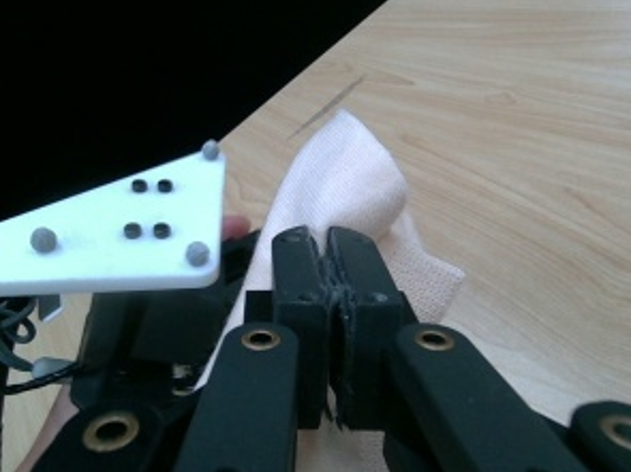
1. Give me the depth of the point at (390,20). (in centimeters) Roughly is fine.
45 centimeters
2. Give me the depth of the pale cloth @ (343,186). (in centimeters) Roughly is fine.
10 centimeters
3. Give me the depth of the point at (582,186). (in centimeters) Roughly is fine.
26 centimeters
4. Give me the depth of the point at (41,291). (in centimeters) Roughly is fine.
9 centimeters
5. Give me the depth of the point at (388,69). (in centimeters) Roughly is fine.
40 centimeters
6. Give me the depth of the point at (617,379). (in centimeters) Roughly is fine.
19 centimeters
